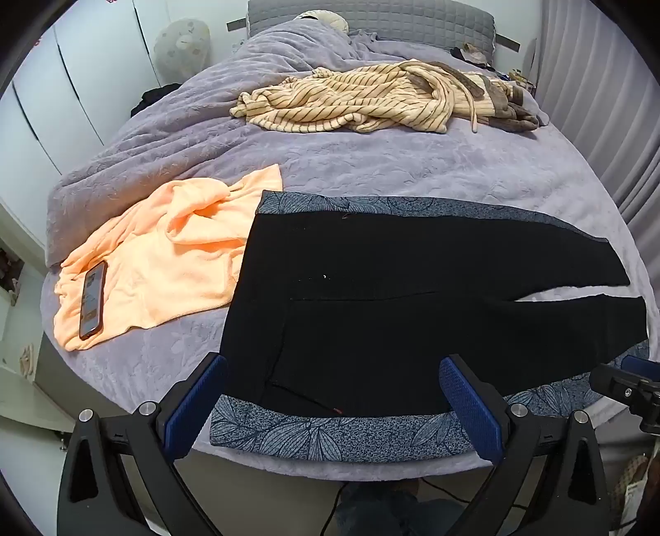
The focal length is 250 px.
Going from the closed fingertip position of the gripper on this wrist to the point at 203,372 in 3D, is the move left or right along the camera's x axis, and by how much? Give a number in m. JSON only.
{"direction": "left", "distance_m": 0.051}

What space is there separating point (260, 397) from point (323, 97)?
2.300 feet

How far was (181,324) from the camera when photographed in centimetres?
30.0

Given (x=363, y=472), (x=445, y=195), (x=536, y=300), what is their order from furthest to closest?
(x=445, y=195) > (x=536, y=300) > (x=363, y=472)

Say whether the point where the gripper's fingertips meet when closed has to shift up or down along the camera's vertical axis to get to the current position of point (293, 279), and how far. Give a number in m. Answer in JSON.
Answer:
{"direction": "up", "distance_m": 0.036}

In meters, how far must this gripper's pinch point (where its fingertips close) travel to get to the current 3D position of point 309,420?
0.147

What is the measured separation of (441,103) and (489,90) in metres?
0.258

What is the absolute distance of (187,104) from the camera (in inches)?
18.51

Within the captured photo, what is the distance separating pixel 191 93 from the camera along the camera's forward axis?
49.2cm

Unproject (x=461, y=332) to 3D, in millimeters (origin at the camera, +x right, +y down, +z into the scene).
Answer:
(143, 57, 250)

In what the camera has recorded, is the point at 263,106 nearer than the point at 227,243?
No

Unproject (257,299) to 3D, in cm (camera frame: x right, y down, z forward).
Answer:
(-9.2, 2.3, 30.6)

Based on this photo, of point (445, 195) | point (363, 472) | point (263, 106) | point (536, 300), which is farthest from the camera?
point (263, 106)

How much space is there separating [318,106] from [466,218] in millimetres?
496

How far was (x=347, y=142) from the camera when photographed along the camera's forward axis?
470 millimetres

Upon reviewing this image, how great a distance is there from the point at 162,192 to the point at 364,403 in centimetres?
49.5

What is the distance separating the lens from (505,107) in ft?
1.600

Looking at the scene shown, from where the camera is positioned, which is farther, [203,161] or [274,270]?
[203,161]

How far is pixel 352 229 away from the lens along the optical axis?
1.164ft

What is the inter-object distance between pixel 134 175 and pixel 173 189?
112mm

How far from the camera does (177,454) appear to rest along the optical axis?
0.183ft

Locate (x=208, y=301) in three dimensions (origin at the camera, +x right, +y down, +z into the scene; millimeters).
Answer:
(-164, 28, 311)

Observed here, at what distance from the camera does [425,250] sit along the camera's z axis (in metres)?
0.335

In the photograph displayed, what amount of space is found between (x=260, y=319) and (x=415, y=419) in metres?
0.206

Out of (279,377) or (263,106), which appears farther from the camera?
(263,106)

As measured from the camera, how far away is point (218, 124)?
525 millimetres

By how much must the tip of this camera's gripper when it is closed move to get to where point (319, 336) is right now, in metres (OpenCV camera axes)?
(-0.014, 0.028, 0.150)
